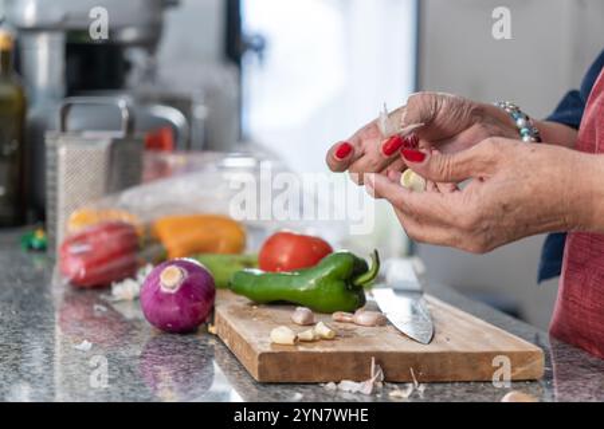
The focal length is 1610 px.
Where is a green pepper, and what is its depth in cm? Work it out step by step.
Pixel: (312, 283)
Endpoints: (231, 288), (375, 278)
Size in pixels = √((375 - 231)² + (288 - 278)²) = 144 px
Physical size ≈ 14.8 cm
Distance from the camera = focal length × physical size / size in pixels = 1610 × 14.8 / 144 = 165.5 cm
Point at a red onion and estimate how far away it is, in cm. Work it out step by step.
Pixel: (177, 295)
Endpoints: (149, 322), (206, 270)
Size in pixels = √((206 - 149)² + (322 - 270)²) = 77 px
Physical size ≈ 7.8 cm
Distance from the camera = focal length × physical size / size in pixels = 1610 × 7.8 / 77 = 163.1 cm
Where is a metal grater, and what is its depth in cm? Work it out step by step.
Pixel: (87, 165)
Endpoints: (48, 248), (126, 102)
Size in pixels = √((126 - 48)² + (248 - 102)²) = 166 px
Physical size ≈ 22.0 cm
Distance from the camera = focal length × physical size / size in pixels = 1610 × 22.0 / 166 = 213.4 cm
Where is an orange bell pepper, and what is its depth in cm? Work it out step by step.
Pixel: (199, 235)
Endpoints: (153, 233), (244, 236)
Size in pixels = √((244 - 153)² + (236 - 233)²) = 91 px
Physical size ≈ 11.5 cm
Distance from the camera = focal length × physical size / size in pixels = 1610 × 11.5 / 91 = 203.5 cm
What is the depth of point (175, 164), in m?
2.334
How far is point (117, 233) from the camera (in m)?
1.930
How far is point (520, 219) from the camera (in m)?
1.397
